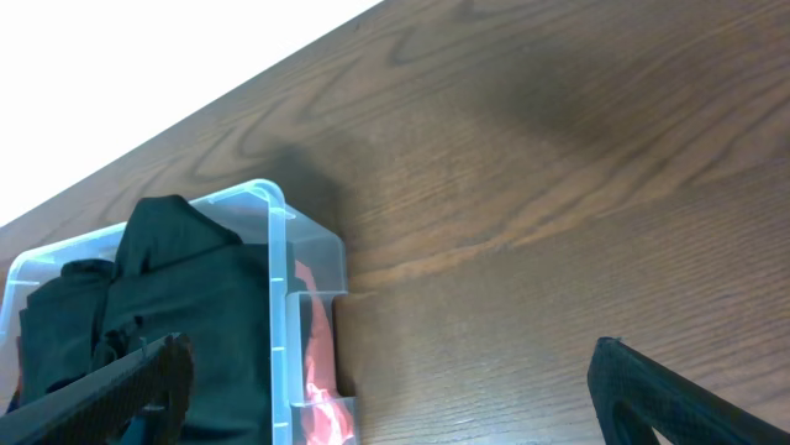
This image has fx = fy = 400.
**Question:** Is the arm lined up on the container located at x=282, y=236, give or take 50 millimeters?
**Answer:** No.

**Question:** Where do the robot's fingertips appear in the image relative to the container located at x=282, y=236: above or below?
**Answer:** Below.

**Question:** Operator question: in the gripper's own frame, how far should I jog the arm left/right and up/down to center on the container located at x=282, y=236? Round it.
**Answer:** 9 centimeters left, 7 centimeters down.

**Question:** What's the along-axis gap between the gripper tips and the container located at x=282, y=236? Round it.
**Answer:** ~22 centimeters.

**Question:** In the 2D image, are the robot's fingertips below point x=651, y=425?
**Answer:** No.

